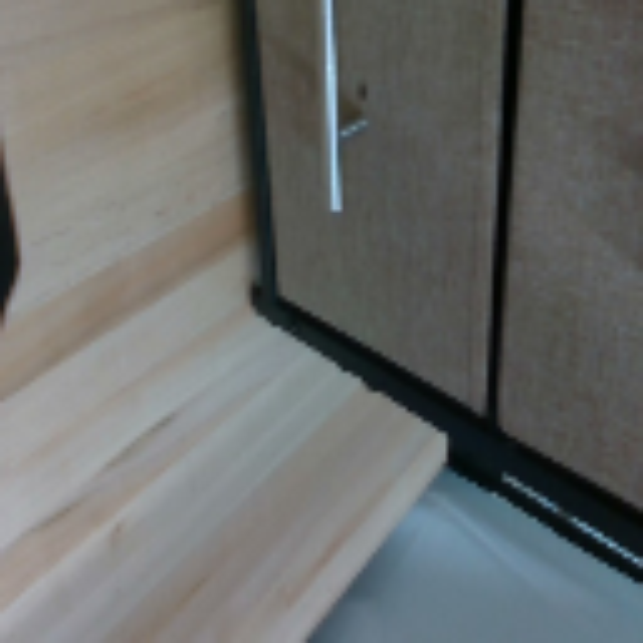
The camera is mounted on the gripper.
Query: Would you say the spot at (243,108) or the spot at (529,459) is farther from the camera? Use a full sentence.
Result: Between the spot at (529,459) and the spot at (243,108), the one that lies farther from the camera is the spot at (243,108).
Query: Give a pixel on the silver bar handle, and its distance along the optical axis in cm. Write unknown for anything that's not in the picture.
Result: (334,102), 40.4 cm
